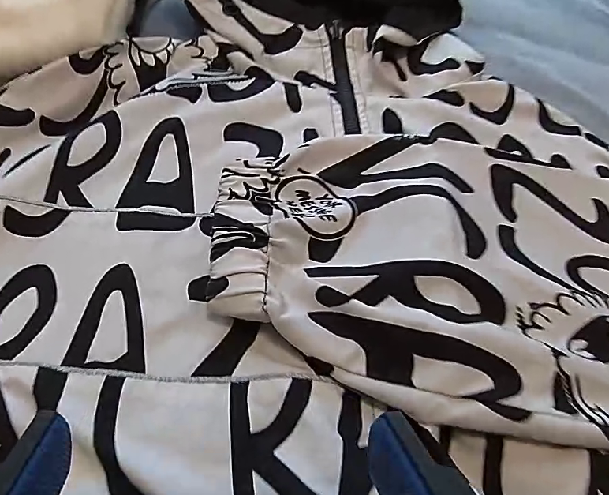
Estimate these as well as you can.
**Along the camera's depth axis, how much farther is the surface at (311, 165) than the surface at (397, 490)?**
~20.2 centimeters.

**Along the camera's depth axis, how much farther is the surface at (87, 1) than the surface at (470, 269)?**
~8.0 centimeters.

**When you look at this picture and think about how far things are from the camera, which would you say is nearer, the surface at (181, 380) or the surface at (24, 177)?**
The surface at (181, 380).

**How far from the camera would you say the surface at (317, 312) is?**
~22.3 centimeters.

